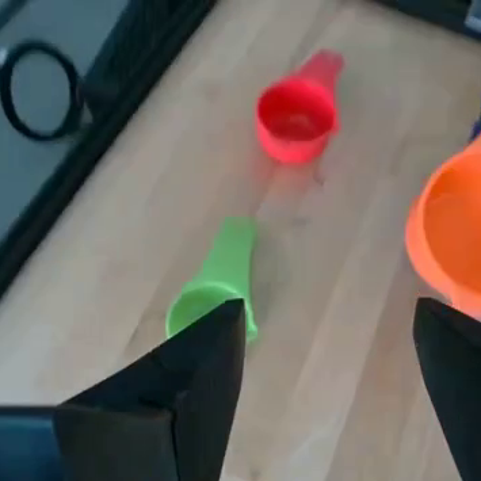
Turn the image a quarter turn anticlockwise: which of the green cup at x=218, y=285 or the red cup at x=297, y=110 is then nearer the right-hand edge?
the green cup
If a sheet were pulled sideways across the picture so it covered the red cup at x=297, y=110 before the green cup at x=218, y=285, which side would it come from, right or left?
right
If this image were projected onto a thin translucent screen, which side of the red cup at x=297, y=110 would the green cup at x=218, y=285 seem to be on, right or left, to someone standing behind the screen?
right
